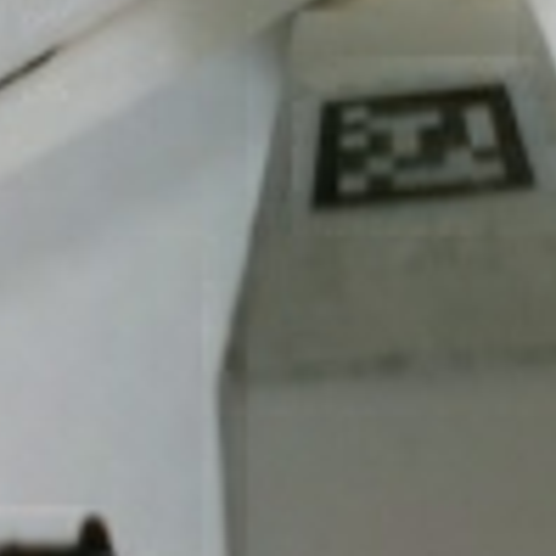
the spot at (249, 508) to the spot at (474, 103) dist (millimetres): 30
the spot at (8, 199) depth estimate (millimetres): 153
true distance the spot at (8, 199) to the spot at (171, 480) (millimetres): 38
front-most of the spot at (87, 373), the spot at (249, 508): spot at (249, 508)
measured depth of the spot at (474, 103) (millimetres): 79
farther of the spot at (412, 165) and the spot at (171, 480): spot at (171, 480)
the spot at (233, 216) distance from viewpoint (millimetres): 150
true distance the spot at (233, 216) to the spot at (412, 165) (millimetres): 81
